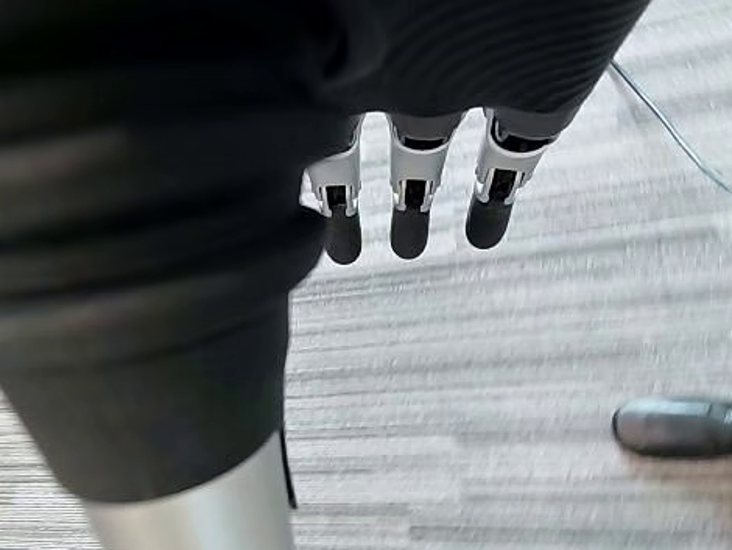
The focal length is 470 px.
**Question:** What's the distance to the surface at (587, 313) from the camera position?
**Answer:** The surface at (587, 313) sits about 21.3 inches away.

**Question:** What's the distance to the surface at (190, 197) from the camera position?
**Answer:** The surface at (190, 197) sits about 2.0 inches away.

**Question:** What's the distance to the surface at (681, 136) from the camera position?
**Answer:** The surface at (681, 136) sits about 23.3 inches away.

